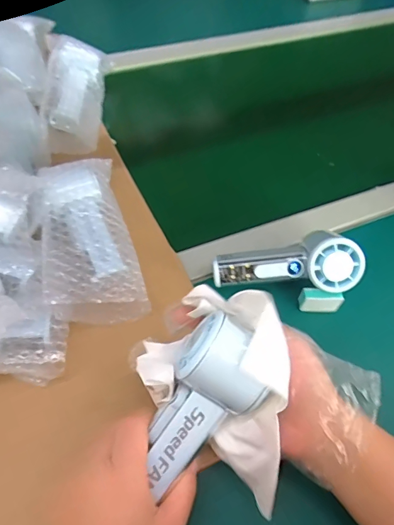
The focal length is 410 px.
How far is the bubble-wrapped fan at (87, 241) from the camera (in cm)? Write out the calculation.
Endpoints: (64, 163), (103, 324)
Real size: about 17.5 cm
Size in the image = sqrt((103 - 64)^2 + (324 - 163)^2) = 166 px
Depth = focal length * real size / size in the image = 410 * 17.5 / 166 = 43.2 cm
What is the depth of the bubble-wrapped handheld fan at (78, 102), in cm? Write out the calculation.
Endpoints: (76, 39), (67, 154)
Real size: about 16.6 cm
Size in the image = sqrt((76 - 67)^2 + (154 - 39)^2) = 115 px
Depth = focal length * real size / size in the image = 410 * 16.6 / 115 = 59.2 cm
